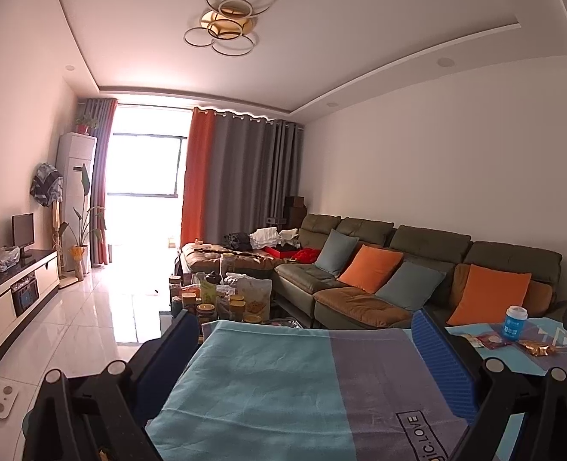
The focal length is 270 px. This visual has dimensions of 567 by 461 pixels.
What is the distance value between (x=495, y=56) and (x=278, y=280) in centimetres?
279.0

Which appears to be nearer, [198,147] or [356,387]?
[356,387]

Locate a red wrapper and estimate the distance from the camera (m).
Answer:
(493, 341), 0.404 m

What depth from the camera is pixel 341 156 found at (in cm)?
318.0

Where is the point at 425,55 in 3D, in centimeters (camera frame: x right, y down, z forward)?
(115.8, -150.1, 163.1)

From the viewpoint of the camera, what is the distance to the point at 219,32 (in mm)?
1715

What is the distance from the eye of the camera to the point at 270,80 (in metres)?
2.73

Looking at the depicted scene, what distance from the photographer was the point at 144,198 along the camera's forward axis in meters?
3.42

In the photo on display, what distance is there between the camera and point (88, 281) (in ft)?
7.93

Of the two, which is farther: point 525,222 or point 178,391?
point 525,222

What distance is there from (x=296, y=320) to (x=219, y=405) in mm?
992

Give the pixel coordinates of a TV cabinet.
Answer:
[5, 302]

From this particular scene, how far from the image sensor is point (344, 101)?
2.98 m

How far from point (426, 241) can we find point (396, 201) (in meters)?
0.66

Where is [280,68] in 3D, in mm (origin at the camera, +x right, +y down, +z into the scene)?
(-60, -1728, 2446)

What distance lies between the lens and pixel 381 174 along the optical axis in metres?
2.55

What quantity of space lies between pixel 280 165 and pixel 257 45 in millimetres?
2126

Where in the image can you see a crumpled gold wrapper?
(538, 348)

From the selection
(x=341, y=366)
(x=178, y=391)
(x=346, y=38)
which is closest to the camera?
(x=178, y=391)

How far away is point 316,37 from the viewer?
182.1 centimetres
